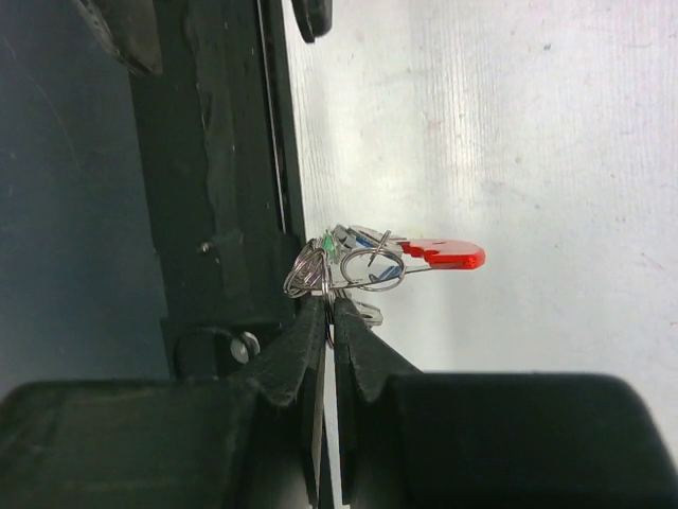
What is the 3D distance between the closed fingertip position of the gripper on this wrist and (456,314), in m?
0.257

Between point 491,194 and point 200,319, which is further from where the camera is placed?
point 200,319

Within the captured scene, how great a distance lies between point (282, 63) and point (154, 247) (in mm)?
219

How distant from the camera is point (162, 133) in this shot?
40.4 cm

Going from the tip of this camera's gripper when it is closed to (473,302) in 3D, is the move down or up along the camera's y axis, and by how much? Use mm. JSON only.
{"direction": "down", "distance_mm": 26}

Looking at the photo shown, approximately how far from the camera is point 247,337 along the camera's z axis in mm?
403

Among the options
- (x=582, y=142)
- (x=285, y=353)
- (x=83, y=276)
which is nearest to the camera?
(x=285, y=353)

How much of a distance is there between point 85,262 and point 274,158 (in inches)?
9.16

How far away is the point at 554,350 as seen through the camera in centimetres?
36.8

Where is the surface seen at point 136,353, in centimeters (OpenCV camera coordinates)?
(-21.2, 10.6, 43.8)

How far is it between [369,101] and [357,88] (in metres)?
0.016

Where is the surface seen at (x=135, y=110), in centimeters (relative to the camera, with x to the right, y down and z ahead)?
(-19.8, -13.9, 40.6)

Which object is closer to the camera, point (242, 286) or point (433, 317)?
point (433, 317)

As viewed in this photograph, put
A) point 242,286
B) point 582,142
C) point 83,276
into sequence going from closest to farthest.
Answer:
point 582,142
point 242,286
point 83,276

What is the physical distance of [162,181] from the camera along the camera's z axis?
0.410 m

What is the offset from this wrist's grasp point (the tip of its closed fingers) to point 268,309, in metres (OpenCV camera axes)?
(-0.064, 0.036, 0.259)

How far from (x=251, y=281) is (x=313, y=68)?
8.11 inches

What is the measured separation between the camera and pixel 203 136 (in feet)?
1.303

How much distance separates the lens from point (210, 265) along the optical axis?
411 millimetres

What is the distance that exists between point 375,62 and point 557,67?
15.1 centimetres

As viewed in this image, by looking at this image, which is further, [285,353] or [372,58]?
[372,58]

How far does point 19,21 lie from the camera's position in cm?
41.5

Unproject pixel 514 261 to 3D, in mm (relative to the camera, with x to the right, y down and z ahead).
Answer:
(156, 7, 365)

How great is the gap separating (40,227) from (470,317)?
1.471ft

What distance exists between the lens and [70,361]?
452 millimetres

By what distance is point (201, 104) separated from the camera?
394 millimetres

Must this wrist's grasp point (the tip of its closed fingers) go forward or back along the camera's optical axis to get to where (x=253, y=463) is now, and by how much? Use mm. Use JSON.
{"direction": "back", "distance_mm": 105}
